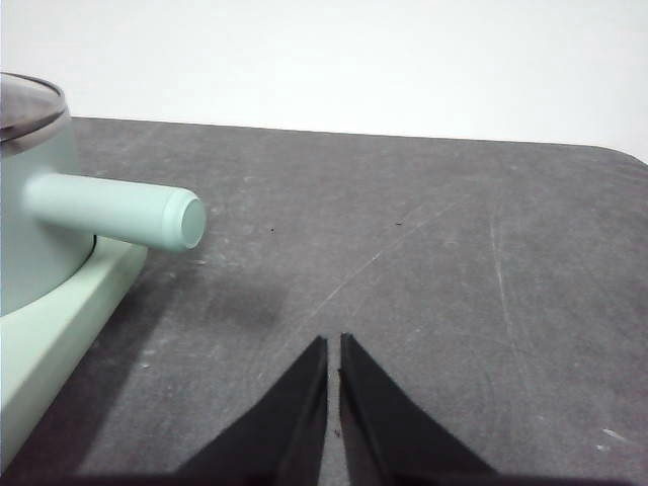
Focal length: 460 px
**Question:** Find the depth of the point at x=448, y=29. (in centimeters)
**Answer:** Approx. 63.5 centimeters.

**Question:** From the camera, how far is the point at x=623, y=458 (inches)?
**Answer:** Approx. 9.7 inches.

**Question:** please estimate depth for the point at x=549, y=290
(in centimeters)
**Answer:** Approx. 37.8 centimeters.

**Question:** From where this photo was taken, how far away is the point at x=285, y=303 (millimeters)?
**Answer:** Approx. 346 millimeters.

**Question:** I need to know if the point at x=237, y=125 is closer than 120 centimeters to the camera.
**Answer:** Yes.

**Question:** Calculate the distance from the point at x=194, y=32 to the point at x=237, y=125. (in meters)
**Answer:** Approx. 0.138 meters.

